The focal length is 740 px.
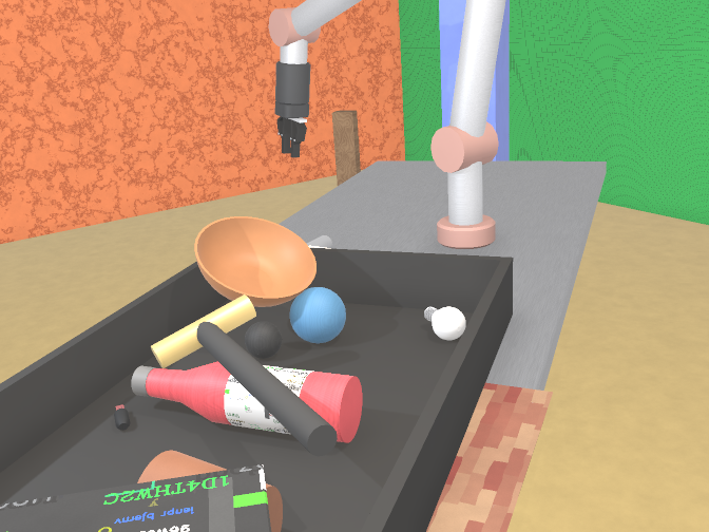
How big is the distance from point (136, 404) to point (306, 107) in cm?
89.2

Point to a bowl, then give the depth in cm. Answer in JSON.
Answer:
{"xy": [254, 260], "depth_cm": 93.1}

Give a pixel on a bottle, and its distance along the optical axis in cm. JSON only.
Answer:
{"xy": [242, 409], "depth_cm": 67.8}

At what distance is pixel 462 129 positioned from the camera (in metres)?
1.135

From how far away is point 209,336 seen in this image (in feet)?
2.366

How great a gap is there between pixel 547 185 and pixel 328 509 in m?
1.100

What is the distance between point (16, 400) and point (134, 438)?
11.4 centimetres

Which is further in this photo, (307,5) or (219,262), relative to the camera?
(307,5)

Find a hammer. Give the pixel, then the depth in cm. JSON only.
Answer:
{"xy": [248, 373], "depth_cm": 63.6}

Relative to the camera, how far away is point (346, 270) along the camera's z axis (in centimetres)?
97.9

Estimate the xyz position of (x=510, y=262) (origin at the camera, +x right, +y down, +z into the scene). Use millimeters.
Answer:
(185, -4, 893)

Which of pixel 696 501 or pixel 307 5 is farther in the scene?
pixel 696 501

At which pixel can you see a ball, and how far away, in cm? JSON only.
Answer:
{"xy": [318, 315], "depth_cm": 84.3}

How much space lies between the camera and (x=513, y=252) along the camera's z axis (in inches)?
45.45

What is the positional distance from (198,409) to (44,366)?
0.157 meters

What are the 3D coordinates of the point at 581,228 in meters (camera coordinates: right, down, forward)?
(0.376, -0.062, 1.248)

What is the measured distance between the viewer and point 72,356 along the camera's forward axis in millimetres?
742

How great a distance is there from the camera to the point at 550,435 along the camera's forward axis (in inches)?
71.30

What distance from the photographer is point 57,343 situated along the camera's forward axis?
2510mm

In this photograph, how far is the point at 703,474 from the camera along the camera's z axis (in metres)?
1.637
